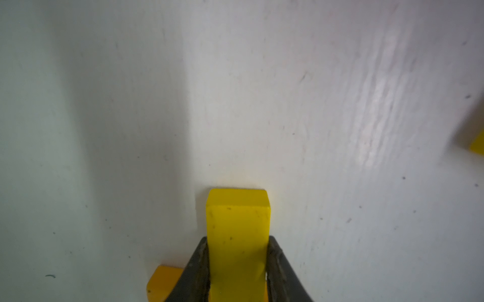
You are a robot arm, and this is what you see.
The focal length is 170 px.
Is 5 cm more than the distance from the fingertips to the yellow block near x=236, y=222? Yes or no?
Yes
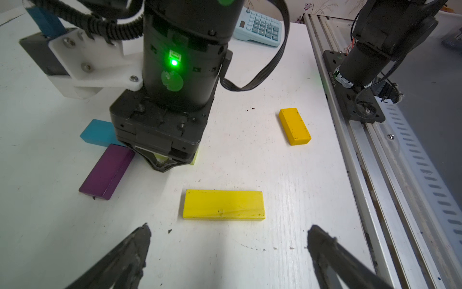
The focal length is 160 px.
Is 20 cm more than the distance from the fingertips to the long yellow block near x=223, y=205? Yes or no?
Yes
